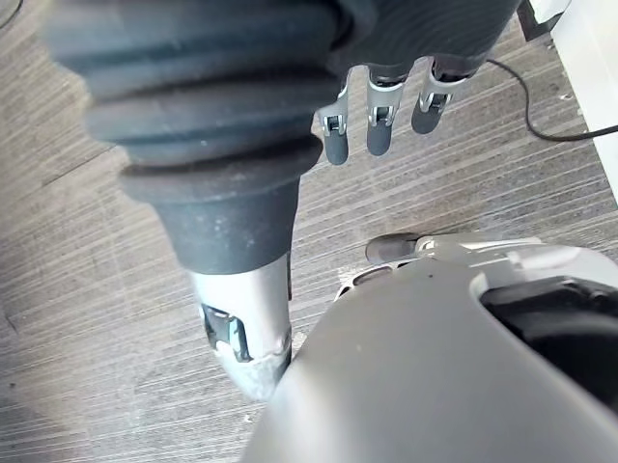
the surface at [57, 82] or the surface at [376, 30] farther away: The surface at [57, 82]
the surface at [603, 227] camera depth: 516 mm
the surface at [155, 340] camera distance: 739 mm
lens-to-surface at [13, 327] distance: 849 mm
